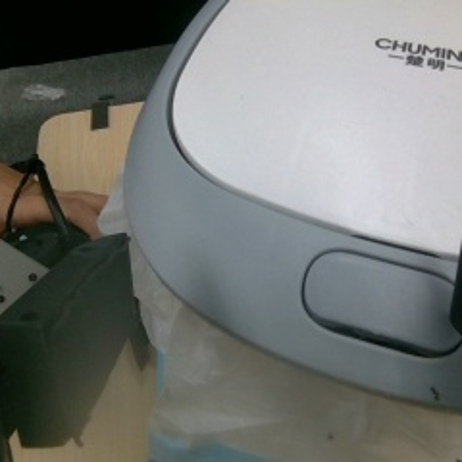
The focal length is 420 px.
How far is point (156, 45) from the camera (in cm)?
147.0
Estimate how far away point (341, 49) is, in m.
0.151
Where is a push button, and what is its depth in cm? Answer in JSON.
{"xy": [382, 301], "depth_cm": 10.4}
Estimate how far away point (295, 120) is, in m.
0.134
